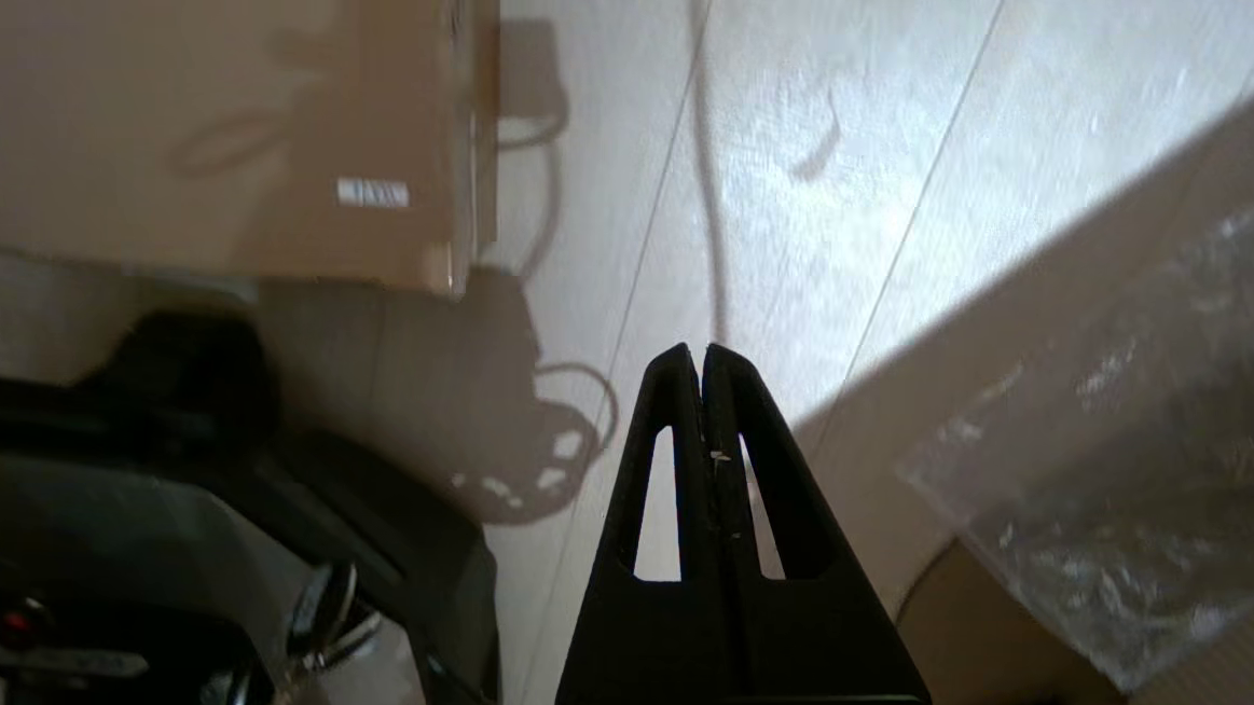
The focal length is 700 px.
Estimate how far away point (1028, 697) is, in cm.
73.0
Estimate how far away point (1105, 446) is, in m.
0.622
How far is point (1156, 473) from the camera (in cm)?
62.3
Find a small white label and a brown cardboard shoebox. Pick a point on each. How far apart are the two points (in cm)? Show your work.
Small white label: at (362, 192), depth ~ 39.3 cm
Brown cardboard shoebox: at (200, 136), depth ~ 38.2 cm
Offset in the image plane ~ 9.1 cm
Depth offset = 39.3 - 38.2 = 1.1 cm
Total distance = sqrt(offset in the image plane**2 + depth offset**2) = sqrt(9.1**2 + 1.1**2) = 9.2 cm
